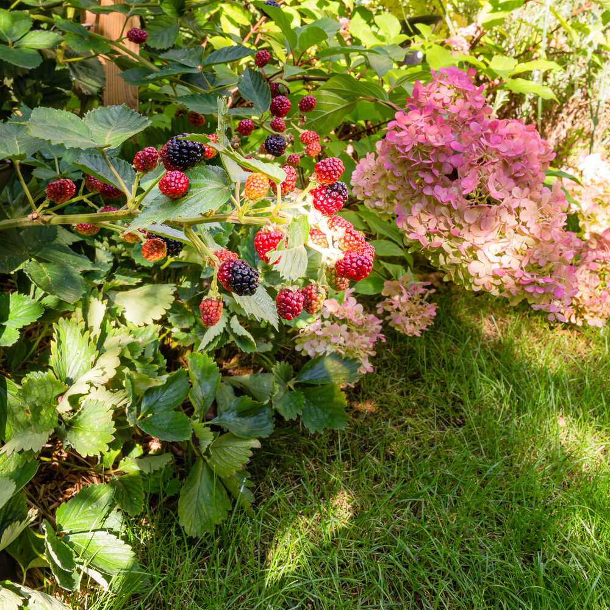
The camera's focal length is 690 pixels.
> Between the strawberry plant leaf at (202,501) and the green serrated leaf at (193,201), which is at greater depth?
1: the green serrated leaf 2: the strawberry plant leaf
2
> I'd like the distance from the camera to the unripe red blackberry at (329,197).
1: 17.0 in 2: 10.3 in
1
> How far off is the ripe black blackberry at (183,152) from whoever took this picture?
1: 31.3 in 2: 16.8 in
2
